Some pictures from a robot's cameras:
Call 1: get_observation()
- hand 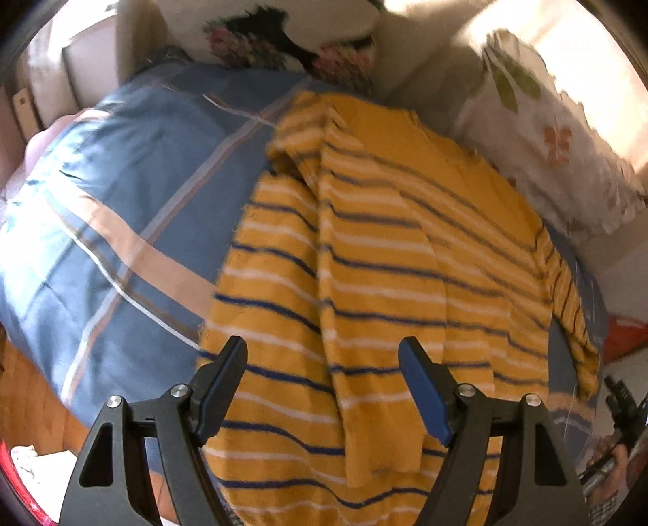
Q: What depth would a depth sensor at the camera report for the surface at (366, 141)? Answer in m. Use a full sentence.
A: The estimated depth of the surface at (366, 141) from the camera is 0.236 metres.
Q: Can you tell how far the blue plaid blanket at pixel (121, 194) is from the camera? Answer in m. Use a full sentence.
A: In this image, the depth of the blue plaid blanket at pixel (121, 194) is roughly 0.161 metres.
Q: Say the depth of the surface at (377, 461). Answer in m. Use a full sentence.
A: From the viewpoint of this photo, the surface at (377, 461) is 0.120 metres away.
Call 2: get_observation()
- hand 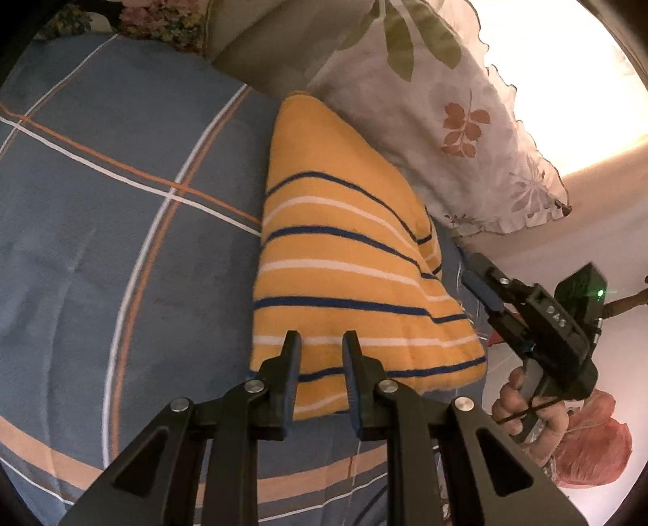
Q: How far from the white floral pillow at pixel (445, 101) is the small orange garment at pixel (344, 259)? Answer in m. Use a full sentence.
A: The Euclidean distance from the small orange garment at pixel (344, 259) to the white floral pillow at pixel (445, 101) measures 0.217 metres.
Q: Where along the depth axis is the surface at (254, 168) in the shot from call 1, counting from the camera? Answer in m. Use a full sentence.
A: The surface at (254, 168) in the shot from call 1 appears at a camera distance of 0.200 metres.
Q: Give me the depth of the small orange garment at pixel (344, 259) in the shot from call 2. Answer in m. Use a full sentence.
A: The camera is separated from the small orange garment at pixel (344, 259) in the shot from call 2 by 0.152 metres.
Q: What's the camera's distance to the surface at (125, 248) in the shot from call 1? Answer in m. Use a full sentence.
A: In camera coordinates, the surface at (125, 248) in the shot from call 1 has a depth of 0.147 metres.
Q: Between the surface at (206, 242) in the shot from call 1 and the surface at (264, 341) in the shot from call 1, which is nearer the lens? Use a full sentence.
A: Comparing the surface at (264, 341) in the shot from call 1 with the surface at (206, 242) in the shot from call 1, the nearer to the camera is the surface at (264, 341) in the shot from call 1.
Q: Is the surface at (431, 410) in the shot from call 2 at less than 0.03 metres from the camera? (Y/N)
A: N
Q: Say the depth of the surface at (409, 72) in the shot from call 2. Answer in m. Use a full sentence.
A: The surface at (409, 72) in the shot from call 2 has a depth from the camera of 0.178 metres.
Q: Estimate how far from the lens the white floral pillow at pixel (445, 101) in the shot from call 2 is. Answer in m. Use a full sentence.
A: The depth of the white floral pillow at pixel (445, 101) in the shot from call 2 is 0.196 metres.
